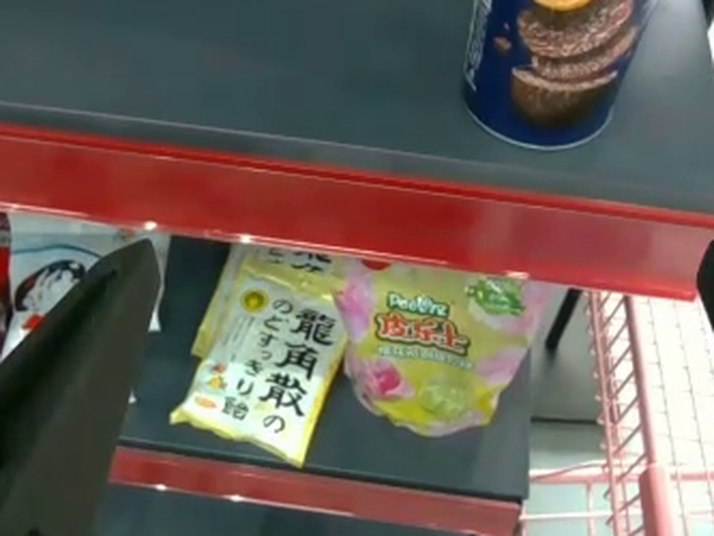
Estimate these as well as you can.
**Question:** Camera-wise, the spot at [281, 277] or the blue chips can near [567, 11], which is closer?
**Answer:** blue chips can near [567, 11]

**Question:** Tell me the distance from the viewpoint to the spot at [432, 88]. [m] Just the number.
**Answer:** 0.315

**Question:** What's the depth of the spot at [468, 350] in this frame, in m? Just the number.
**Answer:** 0.564

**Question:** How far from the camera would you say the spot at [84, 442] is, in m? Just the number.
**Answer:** 0.093

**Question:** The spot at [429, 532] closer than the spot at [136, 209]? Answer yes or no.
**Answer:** No.

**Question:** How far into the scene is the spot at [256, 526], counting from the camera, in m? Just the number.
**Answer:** 0.983

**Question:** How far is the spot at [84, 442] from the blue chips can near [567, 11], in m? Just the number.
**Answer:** 0.216

